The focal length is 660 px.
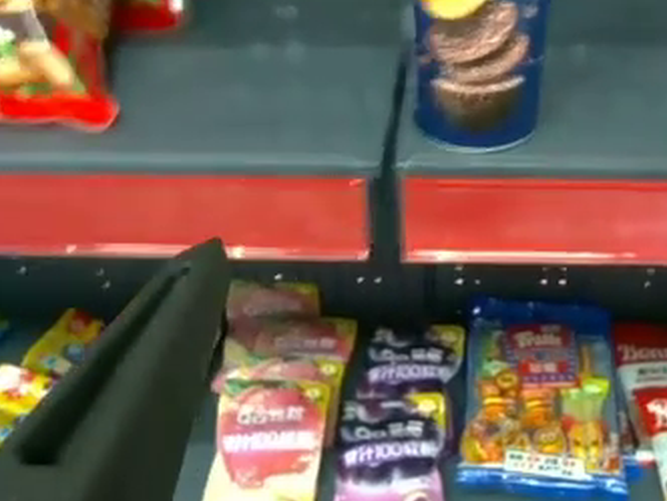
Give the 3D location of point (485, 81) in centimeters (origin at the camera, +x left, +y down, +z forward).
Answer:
(-7.0, -7.7, 29.9)

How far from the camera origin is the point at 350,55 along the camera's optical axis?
42.4 cm

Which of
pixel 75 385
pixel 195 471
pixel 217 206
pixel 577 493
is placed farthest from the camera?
pixel 195 471

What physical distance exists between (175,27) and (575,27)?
27.2cm

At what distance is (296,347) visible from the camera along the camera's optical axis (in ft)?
2.47

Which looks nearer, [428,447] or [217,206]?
[217,206]

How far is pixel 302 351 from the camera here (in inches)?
29.39

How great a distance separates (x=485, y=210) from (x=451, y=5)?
92 mm

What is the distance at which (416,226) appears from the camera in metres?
0.32

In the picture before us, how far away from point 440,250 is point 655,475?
436 mm

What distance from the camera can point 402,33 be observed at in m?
0.44

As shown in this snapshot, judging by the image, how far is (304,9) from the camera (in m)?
0.49

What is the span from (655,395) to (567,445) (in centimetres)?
11.2

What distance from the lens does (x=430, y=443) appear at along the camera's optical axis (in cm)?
64.4

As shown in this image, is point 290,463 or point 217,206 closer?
point 217,206

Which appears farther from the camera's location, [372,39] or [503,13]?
[372,39]

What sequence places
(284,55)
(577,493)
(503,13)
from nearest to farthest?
1. (503,13)
2. (284,55)
3. (577,493)

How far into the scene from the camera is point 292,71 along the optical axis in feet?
1.36

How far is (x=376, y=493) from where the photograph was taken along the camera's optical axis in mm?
615

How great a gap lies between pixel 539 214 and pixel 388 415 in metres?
0.42

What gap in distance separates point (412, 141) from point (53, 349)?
0.62 meters

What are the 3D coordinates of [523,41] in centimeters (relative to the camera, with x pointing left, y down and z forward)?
(-8.5, -9.4, 29.1)

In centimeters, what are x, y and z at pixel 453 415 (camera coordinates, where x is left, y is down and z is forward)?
(-12.5, 17.2, 66.9)
